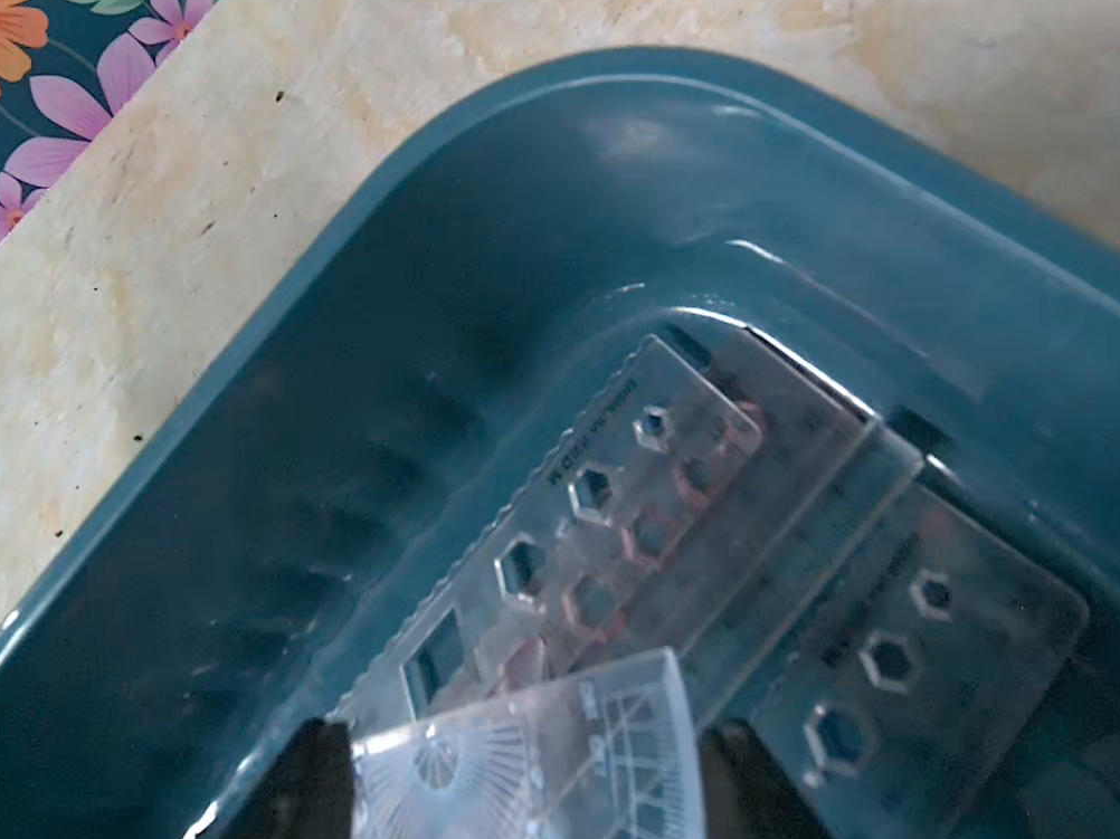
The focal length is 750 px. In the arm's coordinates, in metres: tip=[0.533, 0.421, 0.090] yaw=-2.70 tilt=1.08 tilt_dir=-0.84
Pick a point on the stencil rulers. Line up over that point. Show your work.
Stencil rulers: pixel (636, 516)
Going straight down, the gripper lands at: (680, 783)
Gap right in the picture ≈ -0.004 m
Gap up in the picture ≈ 0.050 m
Picture right, in the arm's axes = (cos(yaw), sin(yaw)) = (cos(-2.70), sin(-2.70)) = (-0.904, -0.427)
Picture up, in the arm's axes = (-sin(yaw), cos(yaw)) = (0.427, -0.904)
Move = gap right × picture right + gap up × picture up = -0.004 × (-0.904, -0.427) + 0.050 × (0.427, -0.904) = (0.025, -0.043) m
Goal = tip + move = (0.533, 0.421) + (0.025, -0.043) = (0.558, 0.378) m
Distance to move = √(0.025² + (-0.043)²) = 0.050 m
Lined up before moving (within 0.02 m)? 0.050 ≥ 0.02, so no
